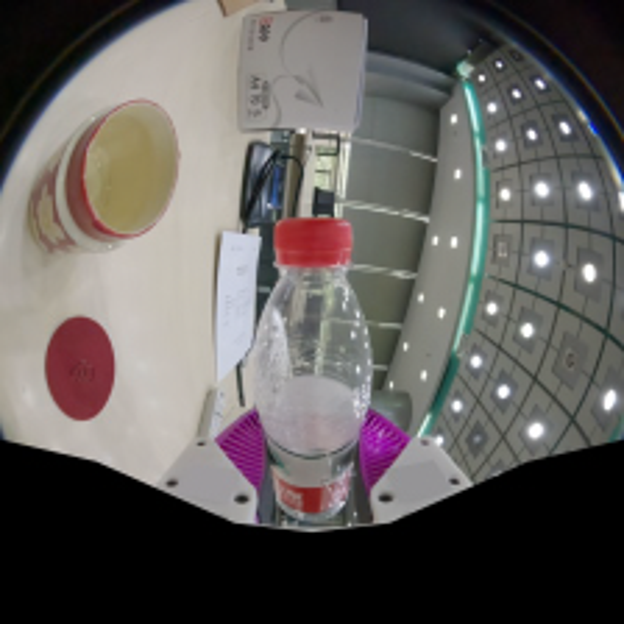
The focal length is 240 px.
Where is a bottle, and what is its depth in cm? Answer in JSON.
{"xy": [313, 355], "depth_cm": 8.5}
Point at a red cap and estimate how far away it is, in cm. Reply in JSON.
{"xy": [321, 240], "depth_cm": 8.5}
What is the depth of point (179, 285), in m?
0.290
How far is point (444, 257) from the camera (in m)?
3.783
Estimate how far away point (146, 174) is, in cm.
10.5
